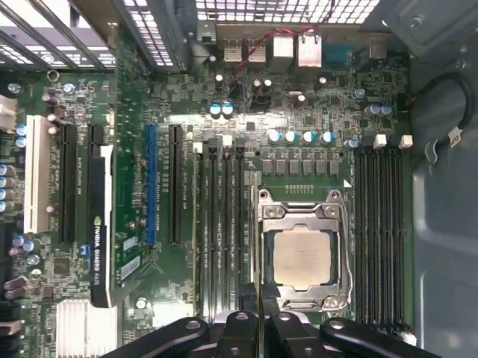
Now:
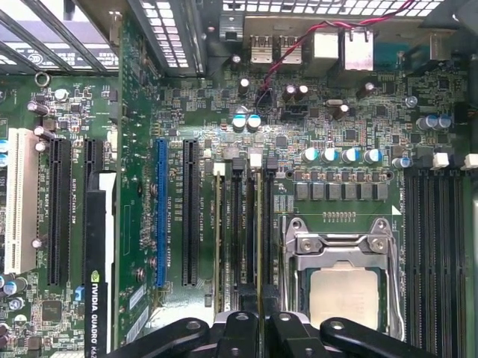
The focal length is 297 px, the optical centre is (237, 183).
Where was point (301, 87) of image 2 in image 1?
[266, 81]
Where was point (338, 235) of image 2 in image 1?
[298, 203]
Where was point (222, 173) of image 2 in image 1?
[200, 150]
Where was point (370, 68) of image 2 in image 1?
[319, 65]
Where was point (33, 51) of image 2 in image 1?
[47, 52]
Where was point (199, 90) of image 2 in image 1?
[182, 84]
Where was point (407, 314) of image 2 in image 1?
[356, 270]
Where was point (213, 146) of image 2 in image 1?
[195, 130]
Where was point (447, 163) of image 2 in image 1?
[385, 143]
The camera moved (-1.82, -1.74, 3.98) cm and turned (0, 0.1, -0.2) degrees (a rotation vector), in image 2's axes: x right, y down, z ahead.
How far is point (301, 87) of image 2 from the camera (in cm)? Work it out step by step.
In image 1: (266, 81)
Lens distortion: small
With the camera's turn undone = (266, 81) rotated by (0, -0.1, 0.2) degrees = (266, 81)
Shift in x = 266 - 301 = -35 px
Pixels from centre = 266 - 237 = 29 px
Depth = (focal length · move right - pixels from centre · move ahead) / shift = (297 · (-1.82) - 29 · 3.98) / (-35) = (-540.54 - 115.42) / (-35) = -655.96 / (-35) = 18.7 cm
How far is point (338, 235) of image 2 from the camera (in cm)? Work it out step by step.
In image 1: (298, 203)
Lens distortion: small
With the camera's turn undone = (298, 203) rotated by (0, -0.1, 0.2) degrees = (297, 203)
Shift in x = 297 - 338 = -41 px
Pixels from centre = 297 - 237 = 60 px
Depth = (focal length · move right - pixels from centre · move ahead) / shift = (297 · (-1.82) - 60 · 3.98) / (-41) = (-540.54 - 238.8) / (-41) = -779.34 / (-41) = 19.0 cm
